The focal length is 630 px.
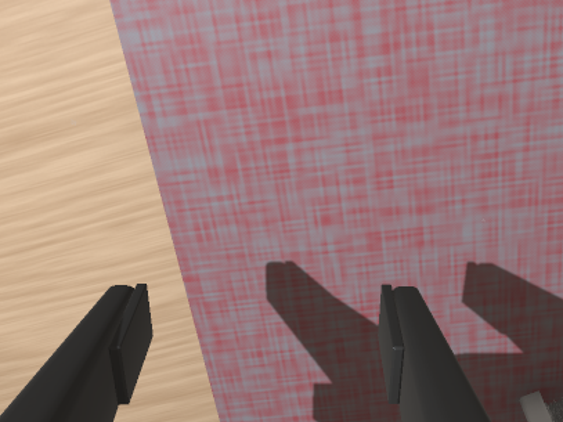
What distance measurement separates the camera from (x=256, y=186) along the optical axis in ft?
0.692

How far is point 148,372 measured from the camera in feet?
0.829

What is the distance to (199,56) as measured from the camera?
0.193 metres

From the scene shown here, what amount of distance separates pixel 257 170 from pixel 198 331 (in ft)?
0.228

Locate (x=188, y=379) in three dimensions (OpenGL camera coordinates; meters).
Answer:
(-0.036, -0.066, -0.253)

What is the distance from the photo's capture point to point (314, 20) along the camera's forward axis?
0.609 feet

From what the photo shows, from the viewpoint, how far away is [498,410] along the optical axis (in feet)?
0.818

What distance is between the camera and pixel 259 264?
8.85 inches

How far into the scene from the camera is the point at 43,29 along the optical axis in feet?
0.638

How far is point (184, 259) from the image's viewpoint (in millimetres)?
225

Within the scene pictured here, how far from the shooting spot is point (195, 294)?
23.2 centimetres

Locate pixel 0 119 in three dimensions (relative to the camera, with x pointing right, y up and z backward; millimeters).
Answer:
(-89, 29, -208)

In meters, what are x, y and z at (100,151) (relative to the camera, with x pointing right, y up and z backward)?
(-0.059, 0.019, -0.211)
